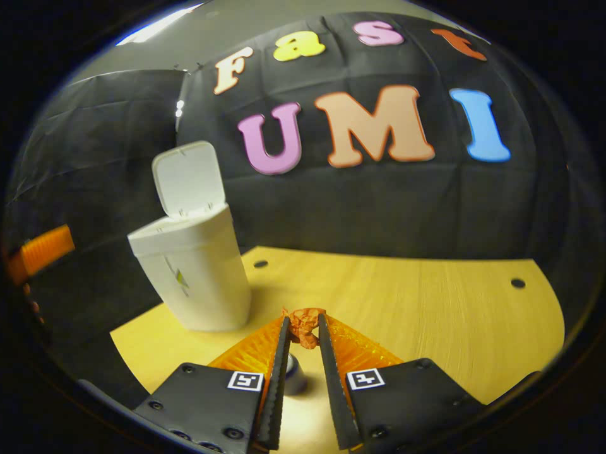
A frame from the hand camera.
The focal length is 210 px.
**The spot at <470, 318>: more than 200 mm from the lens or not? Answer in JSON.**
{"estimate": true}

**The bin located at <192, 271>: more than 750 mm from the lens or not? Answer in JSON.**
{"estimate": false}

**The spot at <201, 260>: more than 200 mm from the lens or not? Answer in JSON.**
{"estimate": true}

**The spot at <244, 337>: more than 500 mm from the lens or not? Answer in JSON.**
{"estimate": false}

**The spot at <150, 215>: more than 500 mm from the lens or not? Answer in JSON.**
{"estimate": true}

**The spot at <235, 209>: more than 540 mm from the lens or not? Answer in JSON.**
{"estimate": true}

